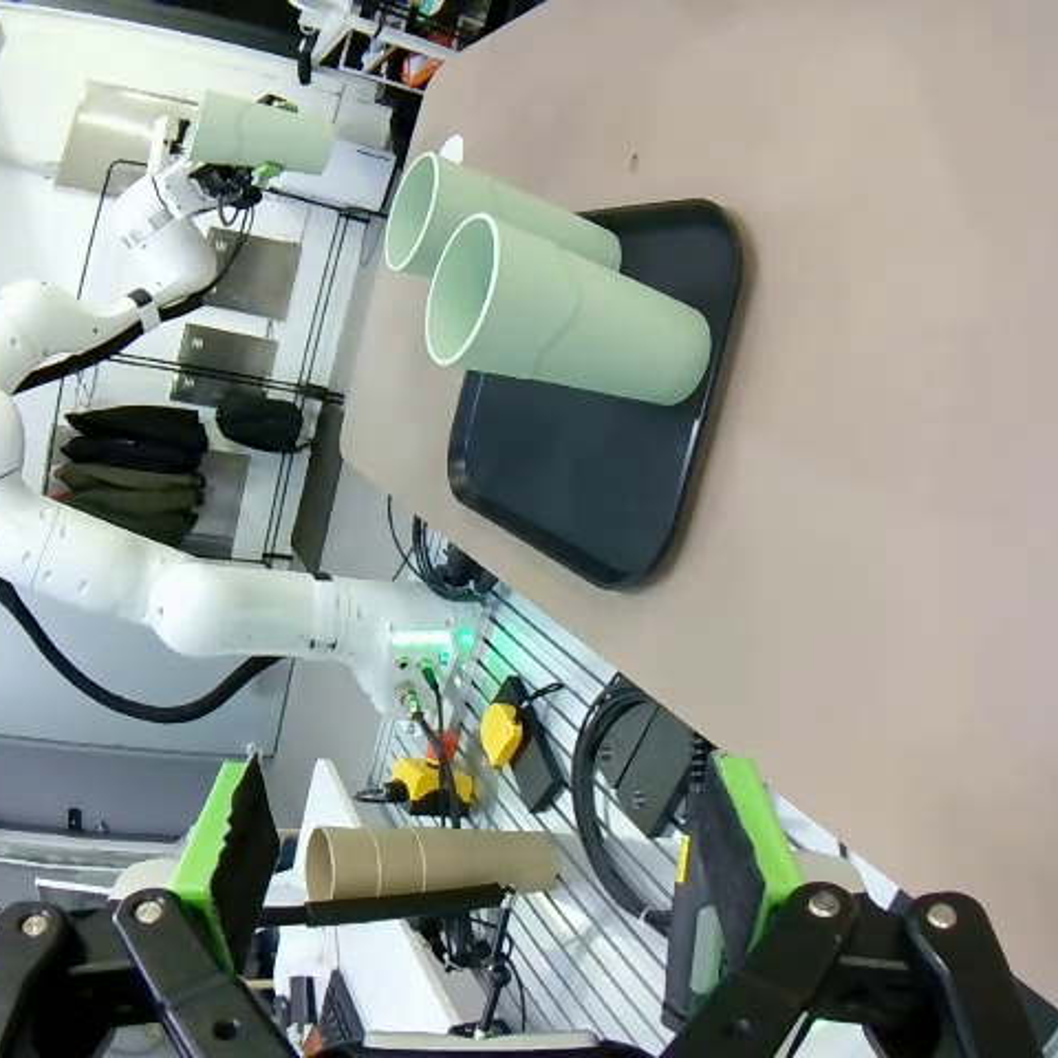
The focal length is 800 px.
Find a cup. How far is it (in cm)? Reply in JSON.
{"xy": [523, 307], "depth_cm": 39.8}
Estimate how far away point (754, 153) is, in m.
0.440
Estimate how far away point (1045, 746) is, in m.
0.255
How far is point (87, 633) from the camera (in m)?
3.910
